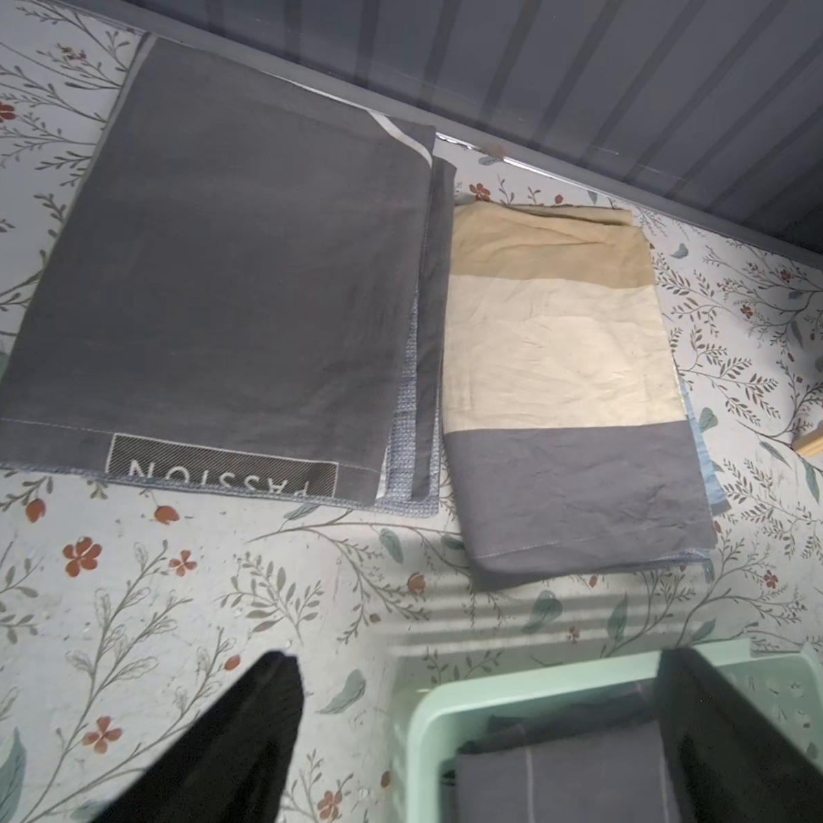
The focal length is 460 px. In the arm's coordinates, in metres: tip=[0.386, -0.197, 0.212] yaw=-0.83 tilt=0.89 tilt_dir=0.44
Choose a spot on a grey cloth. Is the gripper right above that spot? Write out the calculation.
Grey cloth: pixel (206, 367)
Going straight down, the gripper lands at: (353, 626)
Offset right in the picture: about -0.096 m
Offset up in the picture: about 0.127 m
Picture right, in the arm's axes = (cos(yaw), sin(yaw)) = (cos(-0.83), sin(-0.83)) = (0.675, -0.738)
Picture up, in the arm's axes = (-sin(yaw), cos(yaw)) = (0.738, 0.675)
Move = offset right * picture right + offset up * picture up = -0.096 * (0.675, -0.738) + 0.127 * (0.738, 0.675) = (0.029, 0.157) m
Target = tip + move = (0.386, -0.197) + (0.029, 0.157) = (0.415, -0.040) m
Length of the move = sqrt(0.029^2 + 0.157^2) = 0.160 m
Lined up (within 0.02 m)? 0.160 >= 0.02, so no
